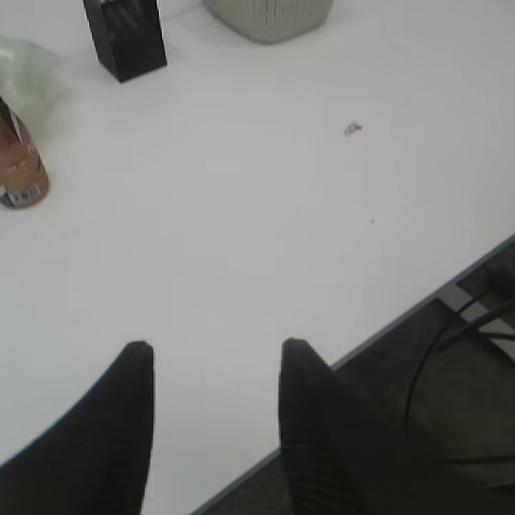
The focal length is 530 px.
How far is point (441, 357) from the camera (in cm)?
119.6
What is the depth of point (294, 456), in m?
0.102
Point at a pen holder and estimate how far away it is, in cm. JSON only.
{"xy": [126, 26], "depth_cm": 64.5}
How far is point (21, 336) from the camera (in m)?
0.450
